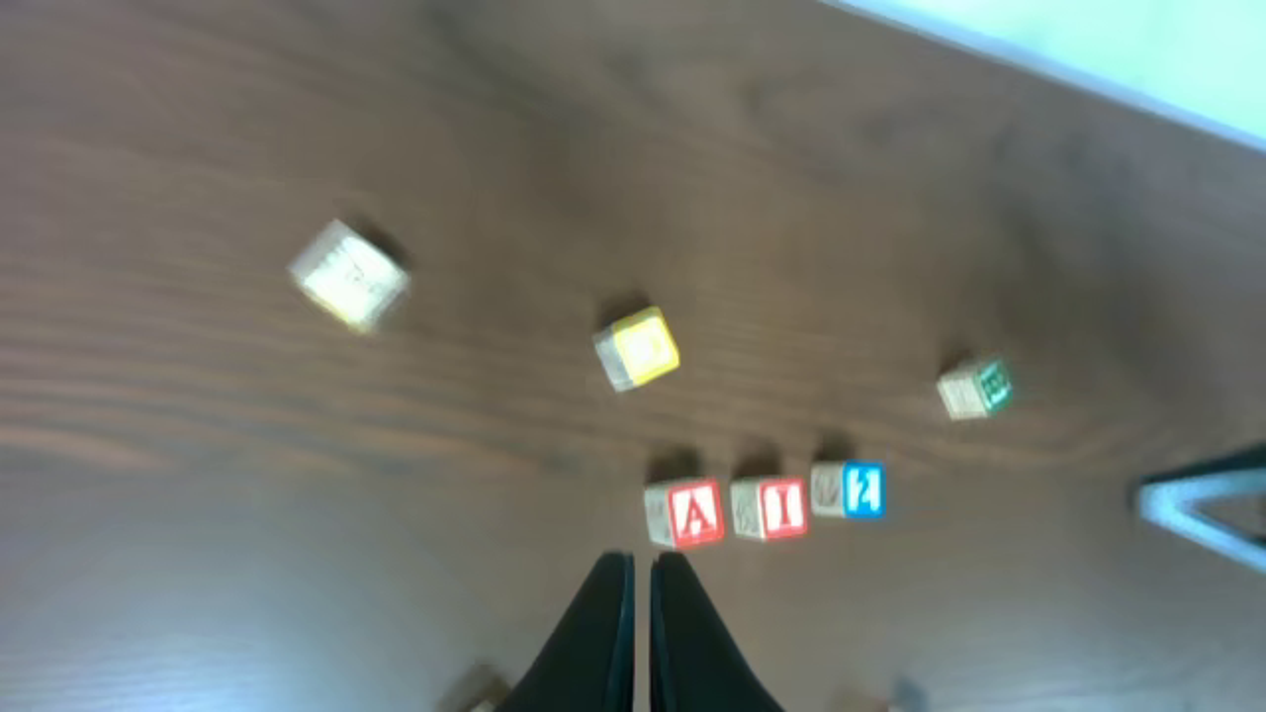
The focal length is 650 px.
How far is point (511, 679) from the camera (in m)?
0.315
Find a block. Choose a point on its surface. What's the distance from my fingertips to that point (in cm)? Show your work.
Where the fingertips would meet: at (632, 584), depth ~ 9.5 cm
Block: at (635, 345), depth ~ 33.6 cm
Ahead = object depth - fingertip depth = 33.6 - 9.5 = 24.1 cm
Right of the fingertips ~ 0.0 cm
Down from the fingertips ~ -4.0 cm
Total distance = sqrt(ahead**2 + right**2 + down**2) = sqrt(24.1**2 + 0.0**2 + (-4.0)**2) = 24.4 cm
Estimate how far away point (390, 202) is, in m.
0.328
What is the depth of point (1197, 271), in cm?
61.0
